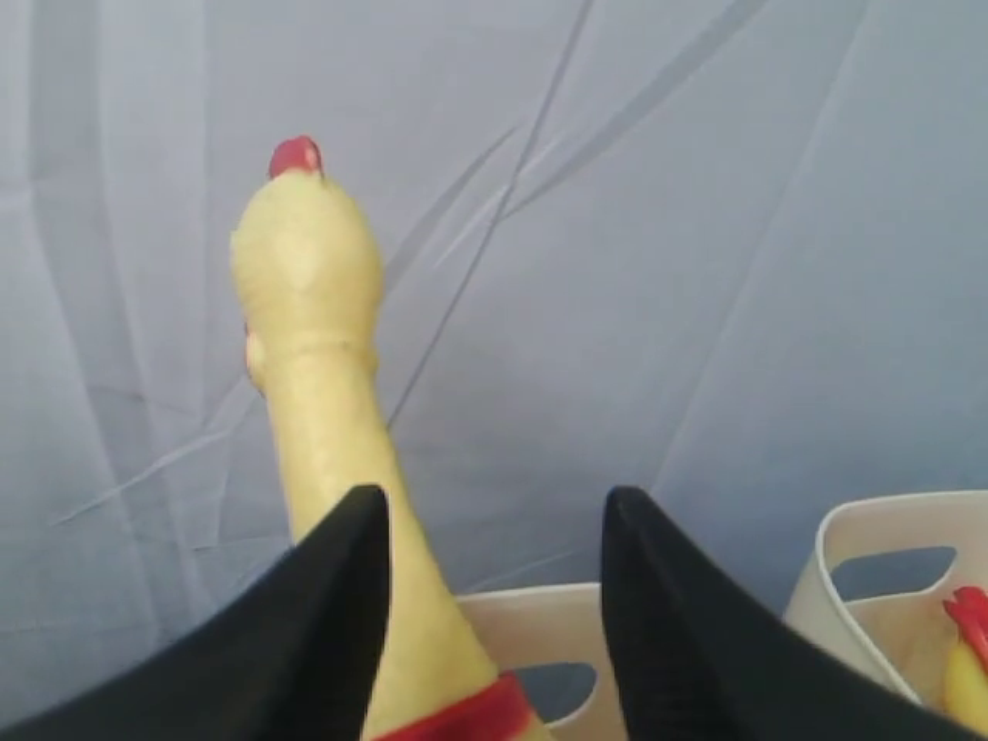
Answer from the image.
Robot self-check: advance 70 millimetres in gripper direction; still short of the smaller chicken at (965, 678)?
Yes.
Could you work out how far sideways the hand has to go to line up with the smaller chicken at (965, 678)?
180 millimetres to the right.
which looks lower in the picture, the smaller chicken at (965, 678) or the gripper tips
The smaller chicken at (965, 678).
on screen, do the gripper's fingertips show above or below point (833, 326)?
Below.
